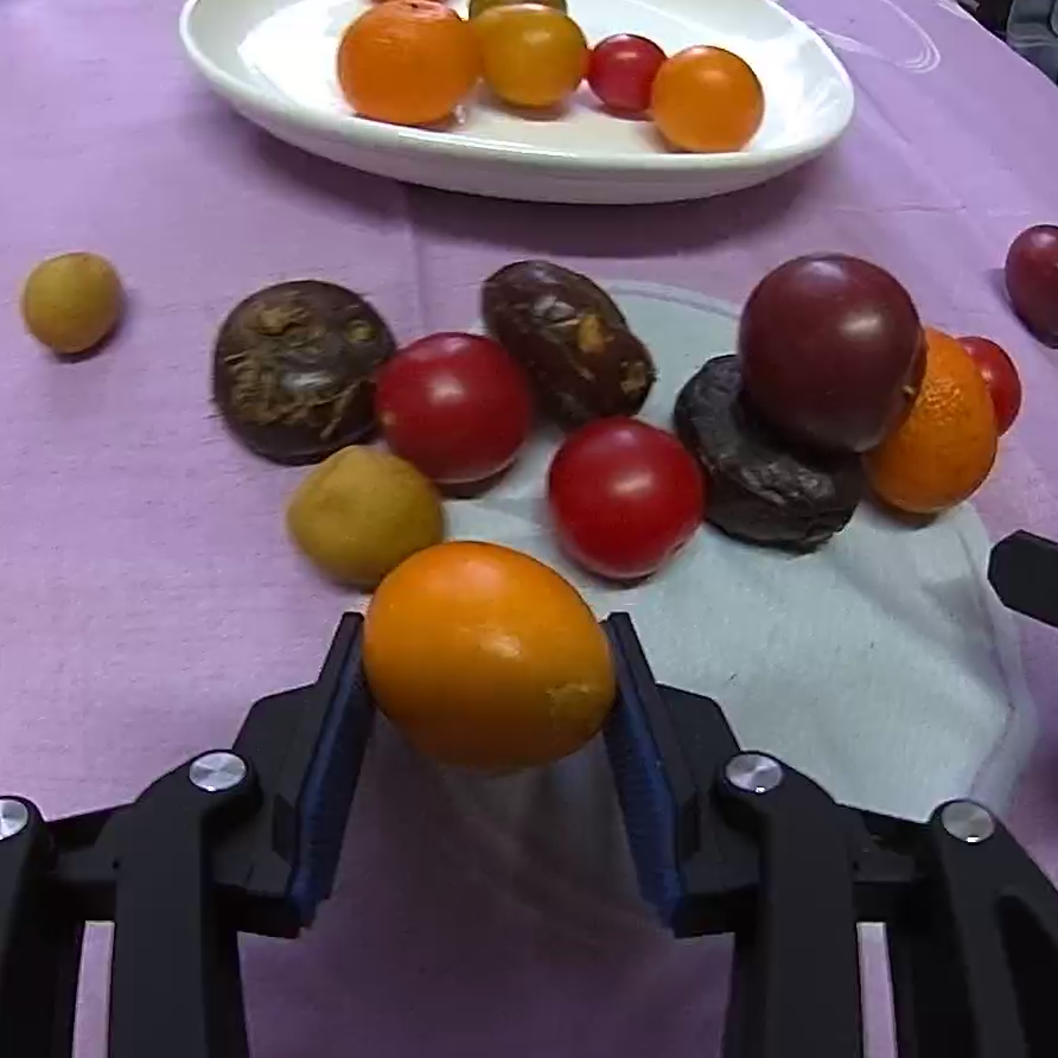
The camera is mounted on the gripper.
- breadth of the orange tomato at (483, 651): 3.6cm.
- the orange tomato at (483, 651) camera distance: 9.5cm.
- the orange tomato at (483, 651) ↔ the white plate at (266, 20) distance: 27.2cm.
